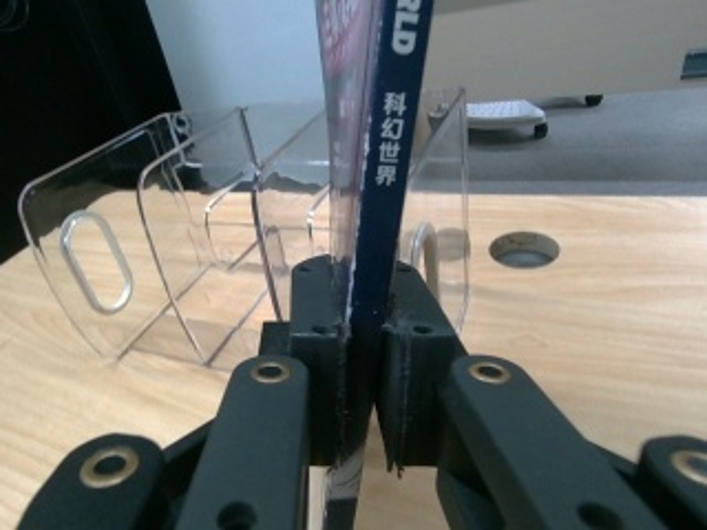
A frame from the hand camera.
Q: If you measured from the camera, would the point at (445, 261) or the point at (635, 279) be closer?
A: The point at (445, 261)
Q: From where this photo was taken, how far away is the point at (480, 500), in cm? Roughly is fine.
A: 7cm
Q: What's the straight distance from the point at (153, 407) over to the point at (299, 363), in cm? Roughly is fine.
A: 27cm
Q: Report the depth value at the point at (180, 58). Answer in cm. Roughly is fine.
A: 168cm
Q: Measure the point at (180, 58) to the point at (480, 500), straight line. Answer in cm. Roughly is fine.
A: 190cm
Q: Please report the distance between the lens and the point at (153, 407). Answer in cm. Roughly is fine.
A: 31cm
Q: So how far away from us is the point at (546, 363) in this picture, in cm? Roughly is fine.
A: 29cm
